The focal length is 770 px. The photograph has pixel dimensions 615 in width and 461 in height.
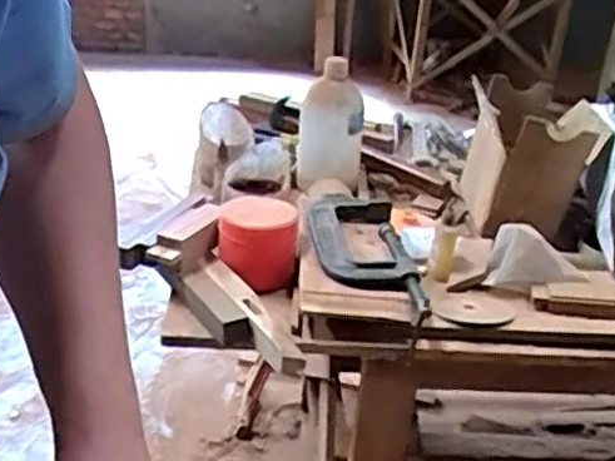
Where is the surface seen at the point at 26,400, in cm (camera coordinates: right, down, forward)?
(-67.3, 40.7, 182.4)

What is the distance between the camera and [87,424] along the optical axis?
375 mm

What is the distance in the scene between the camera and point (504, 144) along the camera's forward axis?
1003mm

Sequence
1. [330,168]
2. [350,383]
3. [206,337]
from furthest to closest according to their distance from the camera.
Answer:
[350,383], [330,168], [206,337]

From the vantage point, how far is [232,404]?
1.779 metres

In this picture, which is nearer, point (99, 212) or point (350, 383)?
point (99, 212)

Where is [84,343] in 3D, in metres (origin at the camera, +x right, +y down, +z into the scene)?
(-0.114, 0.058, 0.390)

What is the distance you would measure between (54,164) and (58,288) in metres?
0.069

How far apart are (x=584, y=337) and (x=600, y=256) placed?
0.580 feet

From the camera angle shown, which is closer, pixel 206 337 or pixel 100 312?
pixel 100 312

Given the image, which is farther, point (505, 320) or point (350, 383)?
point (350, 383)

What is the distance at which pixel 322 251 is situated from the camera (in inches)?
35.23

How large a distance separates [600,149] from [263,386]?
99.1 centimetres

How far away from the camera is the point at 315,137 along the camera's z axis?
1.145 metres

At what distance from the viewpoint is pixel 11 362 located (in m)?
1.885

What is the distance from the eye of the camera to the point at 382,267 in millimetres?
870

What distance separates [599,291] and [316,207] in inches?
14.52

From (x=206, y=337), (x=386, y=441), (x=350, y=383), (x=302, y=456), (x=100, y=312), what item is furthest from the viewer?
(x=350, y=383)

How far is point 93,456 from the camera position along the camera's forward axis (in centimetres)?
37.0

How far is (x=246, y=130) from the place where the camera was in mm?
1215

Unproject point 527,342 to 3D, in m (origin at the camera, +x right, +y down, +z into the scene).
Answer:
(0.241, 0.123, 0.844)

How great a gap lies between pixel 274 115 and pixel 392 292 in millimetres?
532

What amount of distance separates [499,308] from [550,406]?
1.108m
